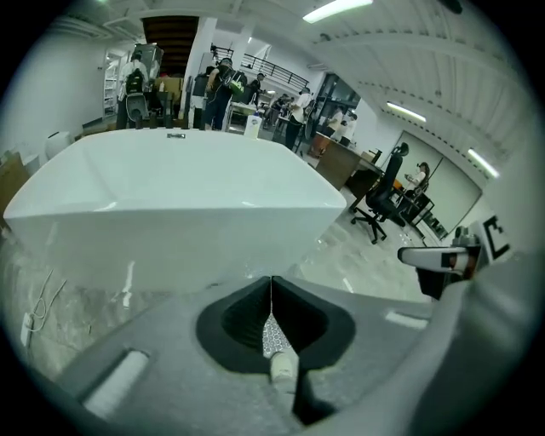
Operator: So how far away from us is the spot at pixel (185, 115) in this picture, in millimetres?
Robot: Approximately 1991 mm
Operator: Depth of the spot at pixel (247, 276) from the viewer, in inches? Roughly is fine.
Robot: Approximately 25 in
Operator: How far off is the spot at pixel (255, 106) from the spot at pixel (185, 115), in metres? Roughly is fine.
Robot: Approximately 1.51 m
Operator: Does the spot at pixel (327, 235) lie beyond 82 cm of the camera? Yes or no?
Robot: Yes
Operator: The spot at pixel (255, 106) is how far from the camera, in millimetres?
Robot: Approximately 2279 mm
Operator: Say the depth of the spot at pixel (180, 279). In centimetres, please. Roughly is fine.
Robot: Approximately 45 cm
